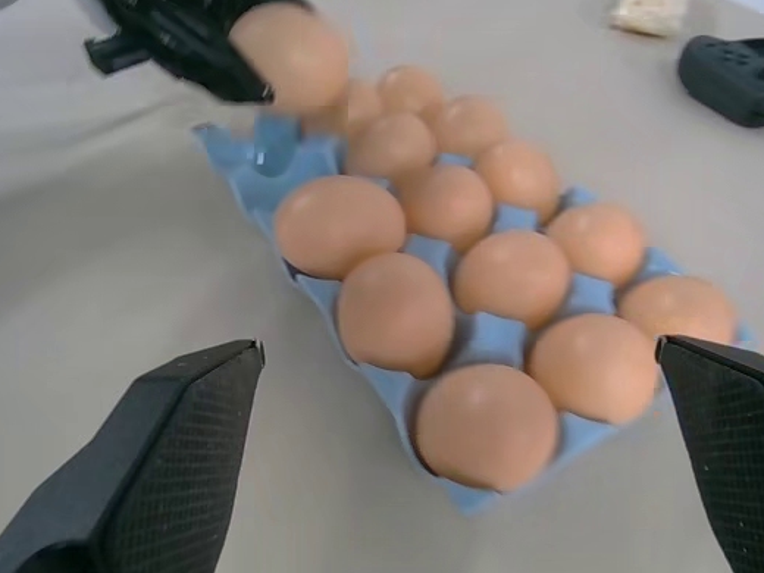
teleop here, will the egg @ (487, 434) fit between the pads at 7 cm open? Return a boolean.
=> true
